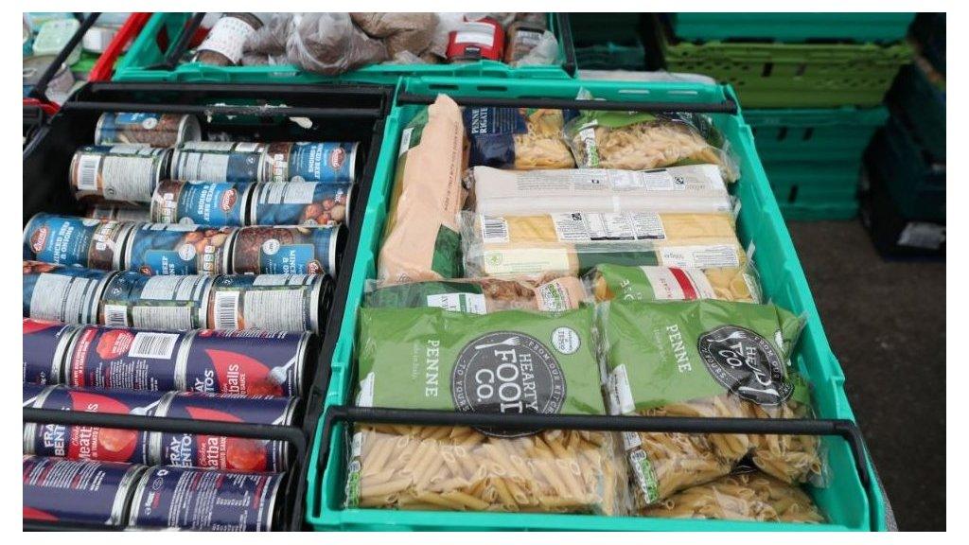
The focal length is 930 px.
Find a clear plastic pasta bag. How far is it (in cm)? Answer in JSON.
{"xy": [482, 384], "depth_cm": 71.9}
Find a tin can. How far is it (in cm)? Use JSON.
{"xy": [205, 500], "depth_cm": 68.5}
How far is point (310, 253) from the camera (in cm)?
86.3
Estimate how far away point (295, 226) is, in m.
0.886
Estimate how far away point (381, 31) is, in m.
1.150
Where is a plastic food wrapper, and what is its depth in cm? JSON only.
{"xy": [596, 242], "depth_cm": 88.3}
